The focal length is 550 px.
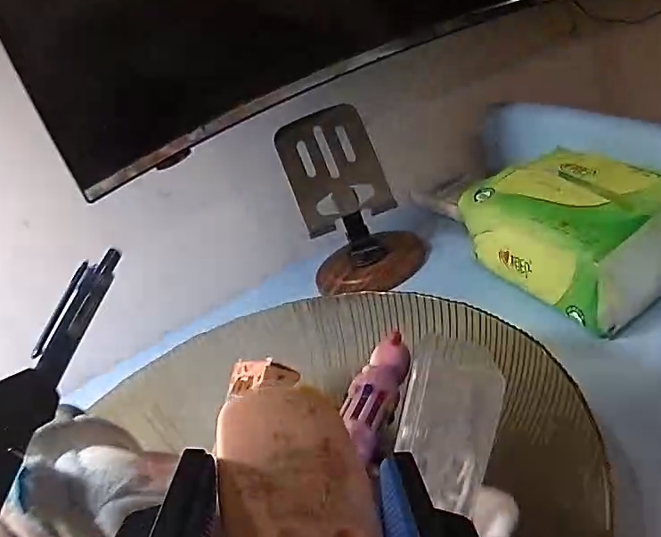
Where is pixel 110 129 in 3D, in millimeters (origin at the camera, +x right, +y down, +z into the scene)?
(-132, -88, 309)

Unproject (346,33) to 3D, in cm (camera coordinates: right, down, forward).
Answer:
(1.2, -15.4, 33.5)

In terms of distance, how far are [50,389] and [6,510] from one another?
0.210 feet

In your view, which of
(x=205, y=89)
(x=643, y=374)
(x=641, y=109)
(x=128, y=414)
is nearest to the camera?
(x=643, y=374)

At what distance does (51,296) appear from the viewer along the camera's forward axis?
0.42 meters

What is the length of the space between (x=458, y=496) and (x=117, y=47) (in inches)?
11.84

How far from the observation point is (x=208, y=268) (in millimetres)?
464

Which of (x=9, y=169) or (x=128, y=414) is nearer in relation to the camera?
(x=128, y=414)

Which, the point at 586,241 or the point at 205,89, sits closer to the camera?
the point at 586,241

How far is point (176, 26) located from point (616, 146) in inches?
11.08

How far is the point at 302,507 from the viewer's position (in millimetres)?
108

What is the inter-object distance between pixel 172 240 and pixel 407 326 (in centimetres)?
26.5

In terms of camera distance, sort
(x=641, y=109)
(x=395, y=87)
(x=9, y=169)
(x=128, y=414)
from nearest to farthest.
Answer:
(x=128, y=414)
(x=9, y=169)
(x=395, y=87)
(x=641, y=109)

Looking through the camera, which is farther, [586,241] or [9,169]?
[9,169]

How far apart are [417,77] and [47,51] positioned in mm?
305

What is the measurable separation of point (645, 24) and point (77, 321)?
2.132 feet

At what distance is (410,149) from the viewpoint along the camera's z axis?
0.48 meters

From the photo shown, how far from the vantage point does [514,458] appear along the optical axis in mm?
167

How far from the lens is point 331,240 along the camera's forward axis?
491 millimetres

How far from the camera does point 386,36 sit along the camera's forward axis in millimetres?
344

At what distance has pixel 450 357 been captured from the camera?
14.7 centimetres

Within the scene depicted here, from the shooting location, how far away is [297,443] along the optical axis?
120 millimetres

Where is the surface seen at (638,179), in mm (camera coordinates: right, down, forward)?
(172, -53, 271)
